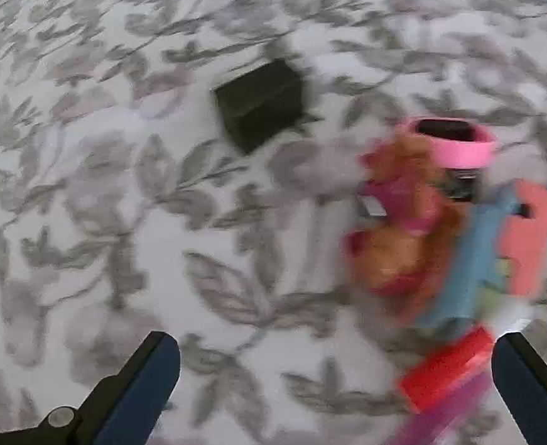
Q: What's the distance from my viewpoint to the spot at [524, 369] (millimetres)? A rough figure will do. Digits only.
A: 77
Q: Work out how far the spot at [524, 369] is from the spot at [33, 188]. [millimetres] A rough figure will do. Digits only.
A: 315
Q: Report the depth difference of the spot at [17, 96] with respect to the spot at [269, 240]. [millimetres] A rough figure will do. Digits only.
A: 93
Q: Find the depth of the spot at [446, 278]. [millimetres] A rough figure will do. Digits only.
A: 161
Q: What's the front-to-back distance from the spot at [438, 395] to the spot at [66, 190], relative to the camera (millimetres)? A rough figure will do. Digits only.
A: 97
Q: Between the spot at [438, 395] and the spot at [17, 96], what's the distance (millimetres)? A rough figure will do. Digits only.
A: 423
Q: Estimate the distance from the camera to the spot at [33, 188]. [millimetres] A rough figure will do. Digits only.
A: 258
